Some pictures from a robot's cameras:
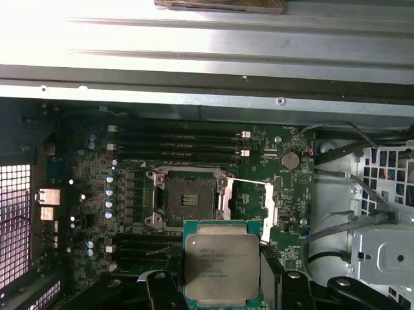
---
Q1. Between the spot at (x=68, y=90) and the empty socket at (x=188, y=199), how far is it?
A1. Approx. 18.4 cm.

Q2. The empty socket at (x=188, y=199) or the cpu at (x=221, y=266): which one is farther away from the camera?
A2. The empty socket.

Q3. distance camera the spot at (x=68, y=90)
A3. Approx. 14.8 cm.

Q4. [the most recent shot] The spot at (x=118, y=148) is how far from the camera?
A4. Approx. 29.3 cm.

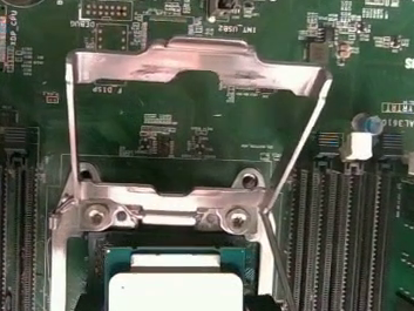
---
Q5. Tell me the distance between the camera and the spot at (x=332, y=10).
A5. Approx. 16.5 cm.

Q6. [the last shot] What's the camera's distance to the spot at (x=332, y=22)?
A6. Approx. 16.5 cm.

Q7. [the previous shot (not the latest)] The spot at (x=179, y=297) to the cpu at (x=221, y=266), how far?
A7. Approx. 5.6 cm.

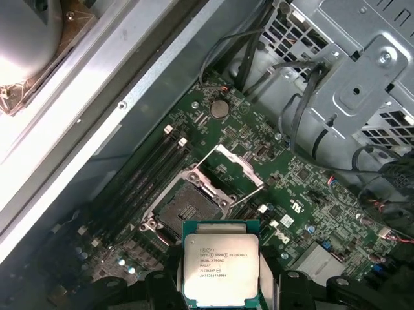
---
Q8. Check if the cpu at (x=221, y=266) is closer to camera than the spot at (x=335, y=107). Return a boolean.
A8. True

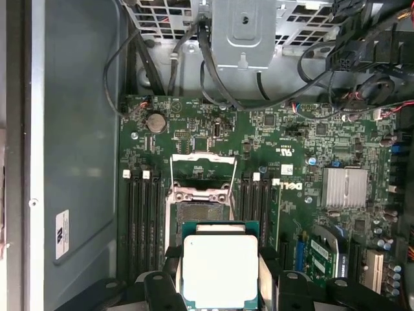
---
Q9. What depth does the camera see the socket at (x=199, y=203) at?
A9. Approx. 28.4 cm.

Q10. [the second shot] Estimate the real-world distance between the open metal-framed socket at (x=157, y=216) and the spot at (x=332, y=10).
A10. Approx. 9.3 cm.

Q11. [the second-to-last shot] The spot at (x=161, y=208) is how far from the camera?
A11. Approx. 29.7 cm.

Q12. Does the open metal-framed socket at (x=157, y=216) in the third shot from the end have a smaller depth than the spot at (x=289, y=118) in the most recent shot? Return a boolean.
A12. True

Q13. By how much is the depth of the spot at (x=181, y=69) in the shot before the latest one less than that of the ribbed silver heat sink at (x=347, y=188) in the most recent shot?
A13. 7.1 cm.

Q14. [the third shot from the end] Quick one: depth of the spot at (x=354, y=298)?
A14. Approx. 17.3 cm.

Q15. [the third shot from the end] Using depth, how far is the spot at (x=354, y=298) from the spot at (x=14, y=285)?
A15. Approx. 11.8 cm.

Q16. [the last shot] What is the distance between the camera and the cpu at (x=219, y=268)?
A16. Approx. 14.2 cm.

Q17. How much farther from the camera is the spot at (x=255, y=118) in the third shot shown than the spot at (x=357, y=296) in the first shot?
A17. 20.2 cm.

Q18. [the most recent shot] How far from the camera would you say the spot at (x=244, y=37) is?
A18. Approx. 19.8 cm.

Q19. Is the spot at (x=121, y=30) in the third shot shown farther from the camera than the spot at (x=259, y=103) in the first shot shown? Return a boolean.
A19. True

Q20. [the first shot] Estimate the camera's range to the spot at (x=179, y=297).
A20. Approx. 9.1 cm.

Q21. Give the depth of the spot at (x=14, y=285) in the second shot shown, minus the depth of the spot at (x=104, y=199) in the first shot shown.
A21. -14.8 cm.

